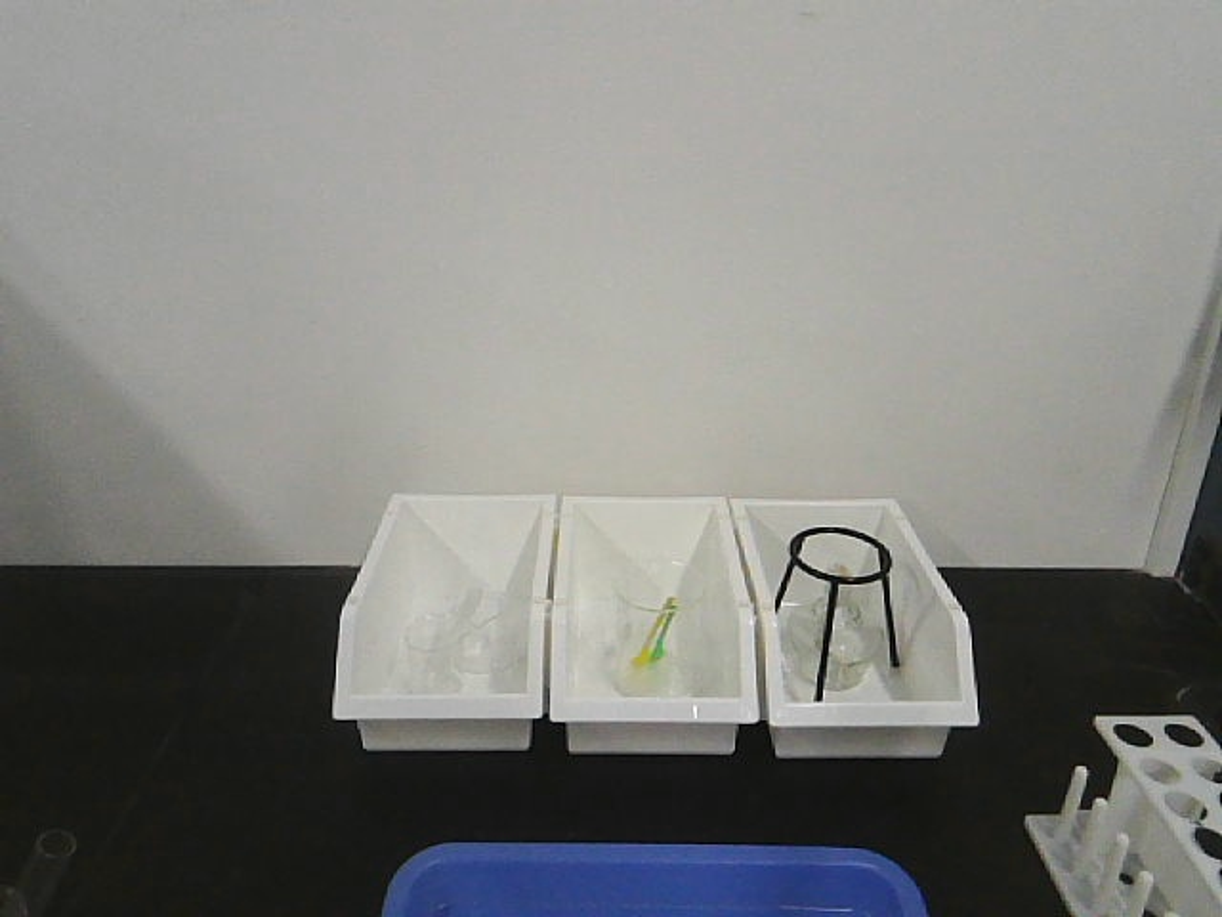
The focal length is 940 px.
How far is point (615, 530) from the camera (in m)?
0.879
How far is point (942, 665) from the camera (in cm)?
73.0
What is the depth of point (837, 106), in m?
0.794
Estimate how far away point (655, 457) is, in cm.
92.7
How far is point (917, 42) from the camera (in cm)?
77.5
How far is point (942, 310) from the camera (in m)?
0.872
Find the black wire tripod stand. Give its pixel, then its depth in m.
(886, 551), 0.846 m
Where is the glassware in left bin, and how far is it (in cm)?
(438, 654), 82.4 cm
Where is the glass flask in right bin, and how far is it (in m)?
(850, 661), 0.813 m
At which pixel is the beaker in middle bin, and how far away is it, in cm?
(650, 593), 89.3 cm
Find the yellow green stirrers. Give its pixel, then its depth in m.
(652, 652), 0.816 m
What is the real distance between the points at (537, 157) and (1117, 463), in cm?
63.3
